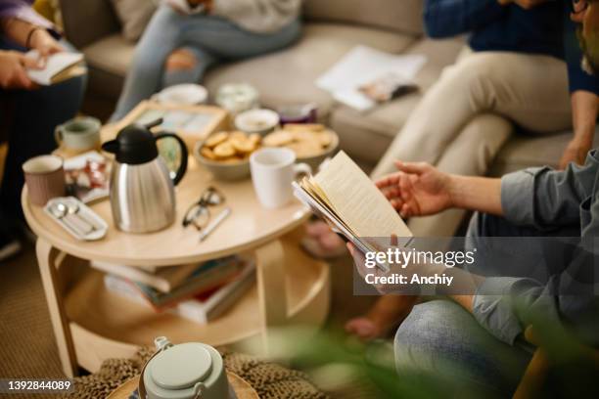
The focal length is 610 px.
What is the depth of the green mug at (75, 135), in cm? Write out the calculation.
Opposite edges: (54, 135), (100, 135)
Physical size parallel to the image plane ≈ 12.0 cm
Size in pixels = 100 - 54 = 46 px
Distance from the camera = focal length · physical size / size in pixels = 610 · 12.0 / 46 = 159.1 cm
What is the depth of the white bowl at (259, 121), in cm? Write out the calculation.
Opposite edges: (234, 118), (279, 123)
Physical size parallel to the image plane ≈ 12.7 cm
Size in pixels = √((279 - 234)² + (123 - 118)²) = 45 px
Distance from the camera = focal length · physical size / size in pixels = 610 · 12.7 / 45 = 172.2 cm
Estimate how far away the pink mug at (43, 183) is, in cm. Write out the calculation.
Opposite edges: (43, 155), (43, 205)
Physical size parallel to the image plane ≈ 11.6 cm
Size in pixels = 205 - 155 = 50 px
Distance from the camera = focal length · physical size / size in pixels = 610 · 11.6 / 50 = 141.5 cm
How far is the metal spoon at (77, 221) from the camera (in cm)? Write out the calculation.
Opposite edges: (60, 202), (85, 235)
Physical size parallel to the image plane ≈ 9.2 cm
Size in pixels = √((85 - 60)² + (235 - 202)²) = 41 px
Distance from the camera = focal length · physical size / size in pixels = 610 · 9.2 / 41 = 136.9 cm
